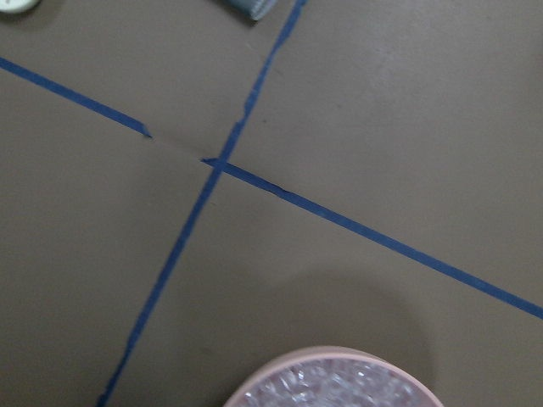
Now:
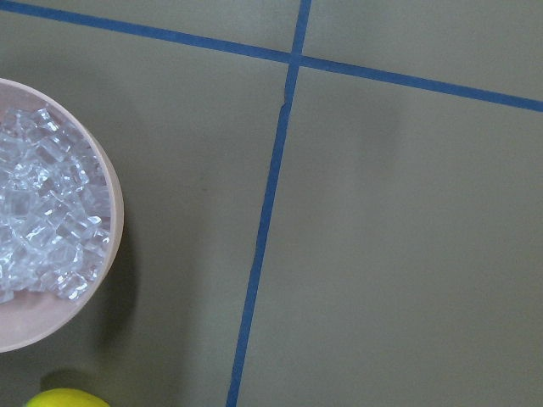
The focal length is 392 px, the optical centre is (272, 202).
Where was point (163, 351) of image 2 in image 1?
out of view
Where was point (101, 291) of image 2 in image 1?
out of view
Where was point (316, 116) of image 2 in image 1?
[516, 353]
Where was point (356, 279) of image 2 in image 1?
out of view
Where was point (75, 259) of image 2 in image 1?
out of view
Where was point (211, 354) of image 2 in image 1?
out of view
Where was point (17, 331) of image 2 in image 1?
out of view
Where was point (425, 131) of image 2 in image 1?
out of view
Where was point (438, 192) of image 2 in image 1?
out of view
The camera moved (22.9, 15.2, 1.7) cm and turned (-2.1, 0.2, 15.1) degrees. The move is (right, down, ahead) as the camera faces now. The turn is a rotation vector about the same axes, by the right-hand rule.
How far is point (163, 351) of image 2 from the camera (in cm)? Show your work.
In image 1: out of view, so can't triangulate
Depth by eye ≈ 38.3 cm
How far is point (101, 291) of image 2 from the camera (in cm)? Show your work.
In image 1: out of view, so can't triangulate
Depth by eye ≈ 38.0 cm
